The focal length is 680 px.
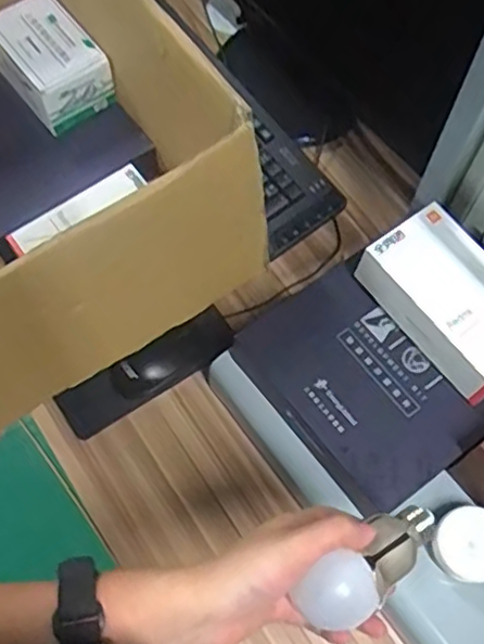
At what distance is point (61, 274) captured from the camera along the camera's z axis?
0.509 m

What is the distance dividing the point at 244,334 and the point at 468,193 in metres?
0.233

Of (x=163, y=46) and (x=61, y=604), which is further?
(x=163, y=46)

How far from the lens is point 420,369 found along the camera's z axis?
1.975 ft

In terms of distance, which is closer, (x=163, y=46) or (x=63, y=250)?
(x=63, y=250)

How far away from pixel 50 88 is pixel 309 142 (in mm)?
318

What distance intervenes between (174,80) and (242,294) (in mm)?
229

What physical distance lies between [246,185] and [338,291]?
13.1cm

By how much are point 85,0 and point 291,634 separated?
2.133 ft

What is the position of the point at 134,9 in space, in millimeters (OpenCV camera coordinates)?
(-92, -263, 610)

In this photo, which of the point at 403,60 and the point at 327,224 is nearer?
the point at 327,224

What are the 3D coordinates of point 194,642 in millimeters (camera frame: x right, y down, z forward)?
(-27, 186, 378)

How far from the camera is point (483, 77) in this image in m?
0.519

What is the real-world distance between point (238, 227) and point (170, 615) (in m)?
0.333

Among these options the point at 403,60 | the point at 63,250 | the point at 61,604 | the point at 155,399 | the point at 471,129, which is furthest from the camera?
the point at 403,60

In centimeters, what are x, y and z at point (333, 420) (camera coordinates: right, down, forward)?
(7.8, 8.4, 57.8)

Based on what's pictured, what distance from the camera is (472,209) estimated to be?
63.2 cm

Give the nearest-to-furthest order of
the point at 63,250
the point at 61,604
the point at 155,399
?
the point at 61,604, the point at 63,250, the point at 155,399

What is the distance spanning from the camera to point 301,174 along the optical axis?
808 mm

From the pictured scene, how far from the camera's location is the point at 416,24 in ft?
3.114

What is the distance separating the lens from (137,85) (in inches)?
27.48

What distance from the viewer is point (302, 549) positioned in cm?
38.4

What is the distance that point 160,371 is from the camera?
0.705 m
